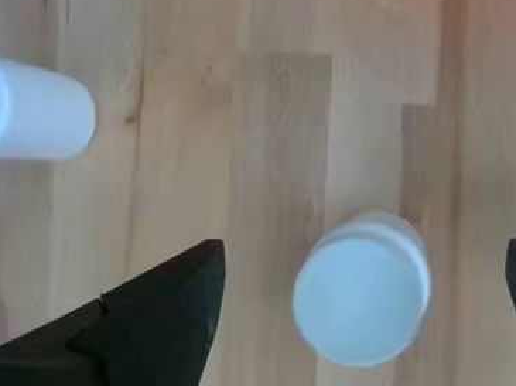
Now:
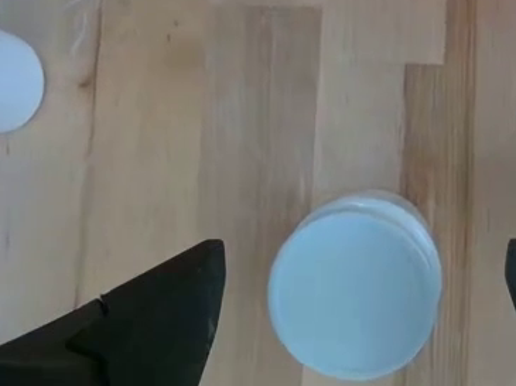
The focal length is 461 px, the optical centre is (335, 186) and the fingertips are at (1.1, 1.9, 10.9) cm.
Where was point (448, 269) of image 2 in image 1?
[439, 277]
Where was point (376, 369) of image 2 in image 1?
[377, 357]
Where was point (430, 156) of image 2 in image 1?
[425, 184]
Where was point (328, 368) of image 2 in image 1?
[341, 356]
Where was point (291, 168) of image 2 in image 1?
[307, 192]
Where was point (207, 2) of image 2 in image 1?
[234, 50]
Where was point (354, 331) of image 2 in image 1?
[360, 328]
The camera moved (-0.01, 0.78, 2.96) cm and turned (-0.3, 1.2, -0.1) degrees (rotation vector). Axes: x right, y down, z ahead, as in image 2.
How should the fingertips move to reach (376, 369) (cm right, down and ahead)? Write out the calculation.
In image 1: (377, 357)
Lens distortion: small
With the camera's turn undone = (377, 357) rotated by (0.3, -1.2, 0.1) degrees = (367, 354)
Parallax in y = 354 - 369 = -15 px
Pixels from centre = 354 - 186 = 168 px
Depth = (focal length * move down - pixels from centre * move ahead) / parallax = (461 * 0.78 - 168 * 2.96) / (-15) = (359.58 - 497.28) / (-15) = -137.7 / (-15) = 9.2 cm
Right of the camera = (x - centre x) * depth / focal length = (376 - 335) * 9.2 / 461 = 0.8 cm
Down from the camera = (y - centre y) * depth / focal length = (369 - 186) * 9.2 / 461 = 3.7 cm
From the fingertips = (right, down, depth) - fingertips = (0.8, 3.7, 9.2) - (1.1, 1.9, 10.9) = (-0.3, 1.8, -1.7) cm
Between the fingers? maybe
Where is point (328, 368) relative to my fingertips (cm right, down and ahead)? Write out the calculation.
In image 1: (341, 356)
Lens distortion: small
With the camera's turn undone = (341, 356) rotated by (0.3, -1.2, 0.1) degrees = (331, 353)
Parallax in y = 353 - 368 = -15 px
Pixels from centre = 353 - 186 = 167 px
Depth = (focal length * move down - pixels from centre * move ahead) / parallax = (461 * 0.78 - 167 * 2.96) / (-15) = (359.58 - 494.32) / (-15) = -134.74 / (-15) = 9.0 cm
Right of the camera = (x - centre x) * depth / focal length = (328 - 335) * 9.0 / 461 = -0.1 cm
Down from the camera = (y - centre y) * depth / focal length = (368 - 186) * 9.0 / 461 = 3.6 cm
From the fingertips = (right, down, depth) - fingertips = (-0.1, 3.6, 9.0) - (1.1, 1.9, 10.9) = (-1.2, 1.7, -1.9) cm
Between the fingers? yes
